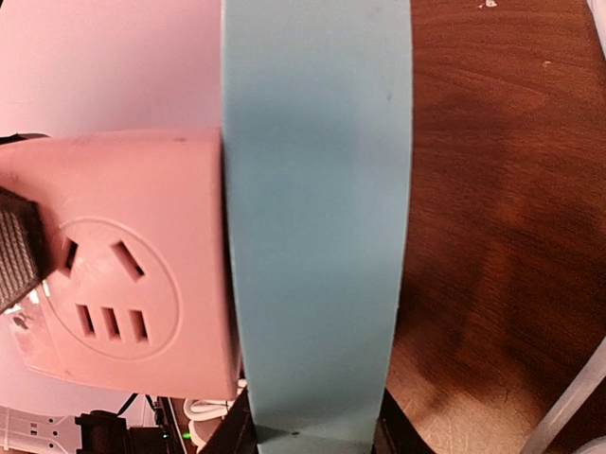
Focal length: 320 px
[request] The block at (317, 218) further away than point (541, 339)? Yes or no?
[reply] no
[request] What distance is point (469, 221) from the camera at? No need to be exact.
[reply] about 126mm
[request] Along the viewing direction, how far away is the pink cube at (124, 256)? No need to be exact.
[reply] about 52mm
